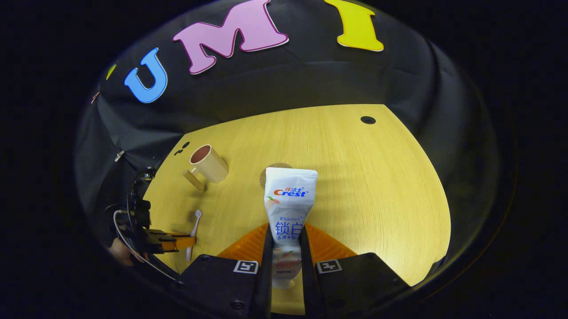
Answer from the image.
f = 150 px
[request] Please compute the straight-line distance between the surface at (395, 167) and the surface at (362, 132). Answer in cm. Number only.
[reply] 17.2
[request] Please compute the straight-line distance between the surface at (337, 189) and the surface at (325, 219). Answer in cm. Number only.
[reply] 8.1
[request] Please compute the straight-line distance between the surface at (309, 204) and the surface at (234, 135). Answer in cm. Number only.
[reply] 53.2
